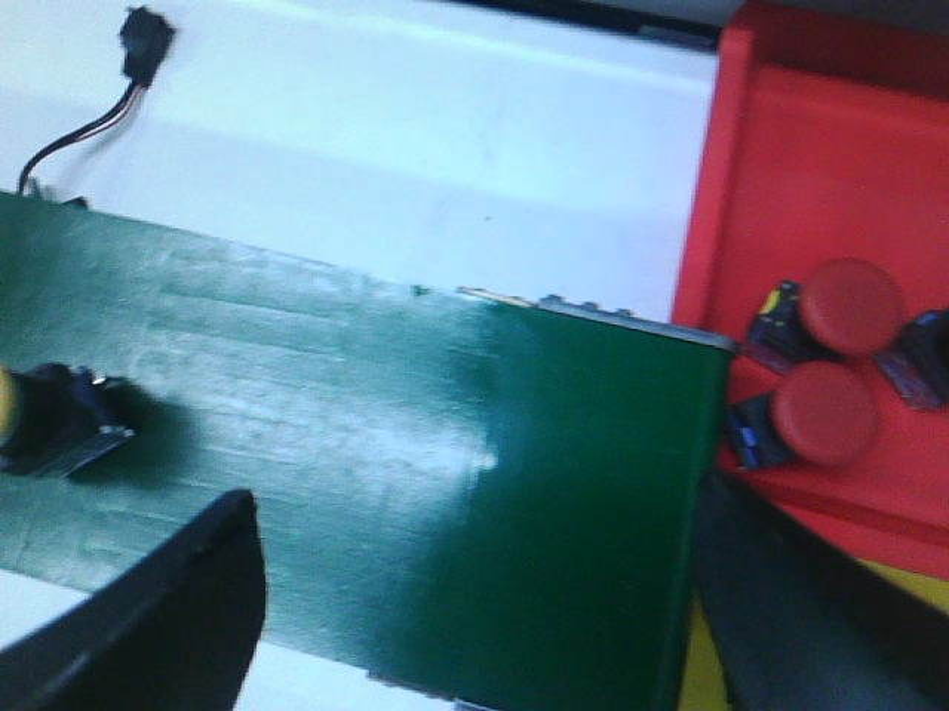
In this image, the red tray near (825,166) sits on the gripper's right.
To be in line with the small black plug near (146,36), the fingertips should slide 17.9 centimetres left.
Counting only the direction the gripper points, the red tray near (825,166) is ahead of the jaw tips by 27.9 centimetres.
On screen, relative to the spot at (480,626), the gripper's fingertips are higher.
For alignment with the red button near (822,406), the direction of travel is right.
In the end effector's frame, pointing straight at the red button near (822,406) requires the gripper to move down.
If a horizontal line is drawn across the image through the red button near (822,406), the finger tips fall below it.
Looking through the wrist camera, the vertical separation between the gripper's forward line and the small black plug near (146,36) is 8.4 centimetres up.
